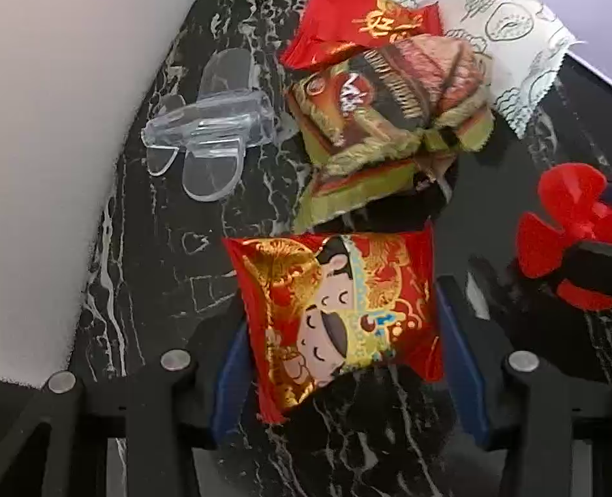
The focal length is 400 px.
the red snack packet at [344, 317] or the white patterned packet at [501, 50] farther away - The white patterned packet.
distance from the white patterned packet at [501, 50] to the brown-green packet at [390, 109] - 79mm.
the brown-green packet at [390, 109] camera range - 120mm.
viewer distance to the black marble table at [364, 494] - 125mm.
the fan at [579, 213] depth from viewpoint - 111mm.
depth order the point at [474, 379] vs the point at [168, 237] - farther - The point at [168, 237].
